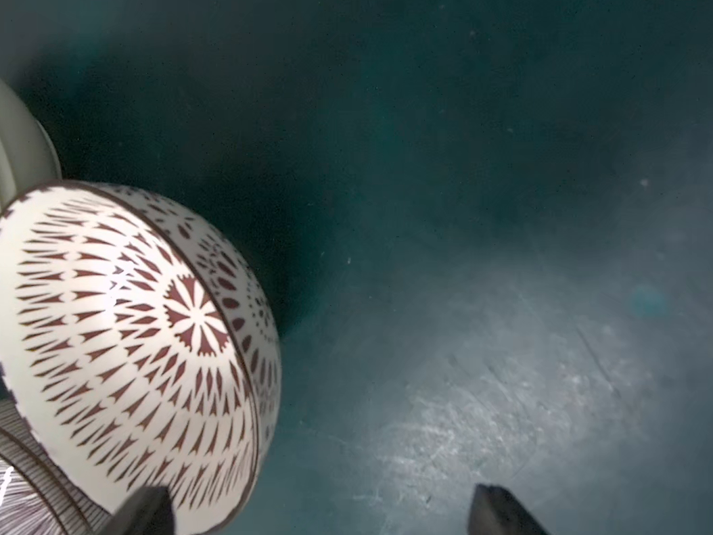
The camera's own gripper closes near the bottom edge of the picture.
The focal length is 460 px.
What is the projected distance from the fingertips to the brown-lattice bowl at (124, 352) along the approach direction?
About 0.086 metres, forward only.
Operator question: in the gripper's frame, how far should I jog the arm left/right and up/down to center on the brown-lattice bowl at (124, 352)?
It's 0.074 metres to the left and 0.026 metres down.
